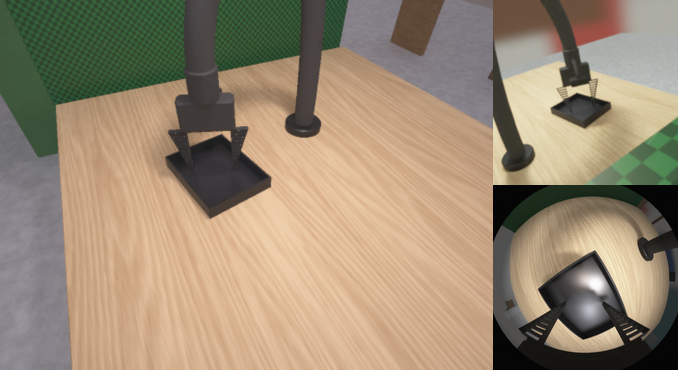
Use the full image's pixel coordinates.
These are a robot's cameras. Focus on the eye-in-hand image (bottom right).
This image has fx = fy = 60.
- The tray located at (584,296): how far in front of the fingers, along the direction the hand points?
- 0.3 in
